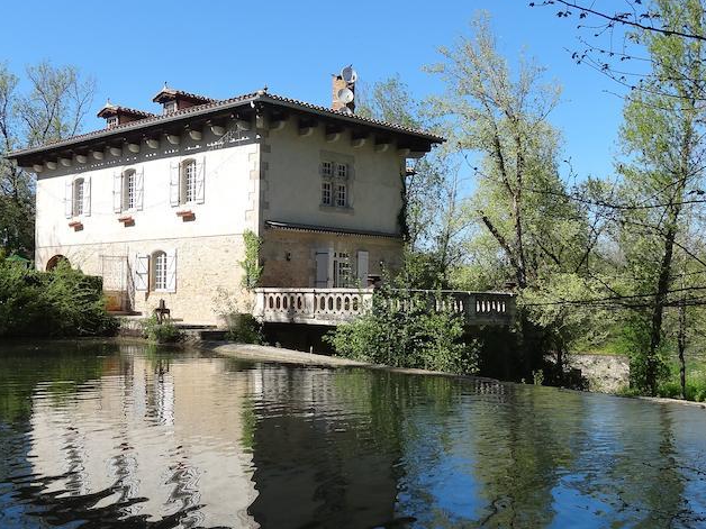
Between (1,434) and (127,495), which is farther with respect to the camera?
(1,434)

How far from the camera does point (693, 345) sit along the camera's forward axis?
2165cm

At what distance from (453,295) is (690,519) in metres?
12.9

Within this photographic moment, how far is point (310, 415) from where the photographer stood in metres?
9.93

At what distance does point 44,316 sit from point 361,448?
56.4ft

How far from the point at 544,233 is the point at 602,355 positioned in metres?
4.23

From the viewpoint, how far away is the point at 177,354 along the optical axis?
1848 centimetres

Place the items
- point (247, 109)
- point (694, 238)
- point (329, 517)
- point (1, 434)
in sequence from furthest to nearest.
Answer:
point (247, 109) > point (694, 238) > point (1, 434) > point (329, 517)

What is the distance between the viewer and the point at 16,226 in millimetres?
37045

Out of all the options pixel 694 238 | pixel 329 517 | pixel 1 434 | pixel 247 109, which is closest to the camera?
pixel 329 517

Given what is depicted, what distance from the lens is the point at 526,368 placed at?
2135cm

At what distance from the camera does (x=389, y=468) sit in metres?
7.01

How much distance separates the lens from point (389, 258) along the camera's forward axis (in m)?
25.3

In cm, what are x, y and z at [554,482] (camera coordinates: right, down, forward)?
(169, 185, 676)

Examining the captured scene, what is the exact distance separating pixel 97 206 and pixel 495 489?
23220 millimetres

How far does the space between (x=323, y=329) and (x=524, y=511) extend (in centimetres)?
1571

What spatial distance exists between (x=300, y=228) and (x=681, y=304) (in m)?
18.8

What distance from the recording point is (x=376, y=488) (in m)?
6.31

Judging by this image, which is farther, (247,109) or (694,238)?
(247,109)

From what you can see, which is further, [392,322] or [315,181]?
[315,181]

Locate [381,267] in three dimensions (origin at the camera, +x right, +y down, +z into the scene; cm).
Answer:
(85, 11, 2424)

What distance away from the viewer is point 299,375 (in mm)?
14819

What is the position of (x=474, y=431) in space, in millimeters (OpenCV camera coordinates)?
(1403, 1954, 9219)
